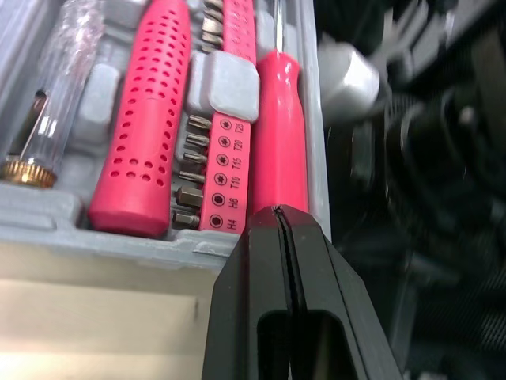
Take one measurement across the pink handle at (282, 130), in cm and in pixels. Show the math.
Physical size ≈ 2.0 cm
Edge pixels: (251, 132), (304, 130)
Size in the image = √((304 − 251)² + (132 − 130)²) = 53 px
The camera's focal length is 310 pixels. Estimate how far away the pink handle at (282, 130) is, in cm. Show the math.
Depth = focal length × physical size / size in the image = 310 × 2.0 / 53 = 11.7 cm
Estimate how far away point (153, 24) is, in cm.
11.3
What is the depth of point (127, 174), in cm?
8.9
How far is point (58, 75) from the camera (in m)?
0.096
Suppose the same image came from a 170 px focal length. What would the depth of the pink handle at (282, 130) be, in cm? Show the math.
Depth = focal length × physical size / size in the image = 170 × 2.0 / 53 = 6.4 cm
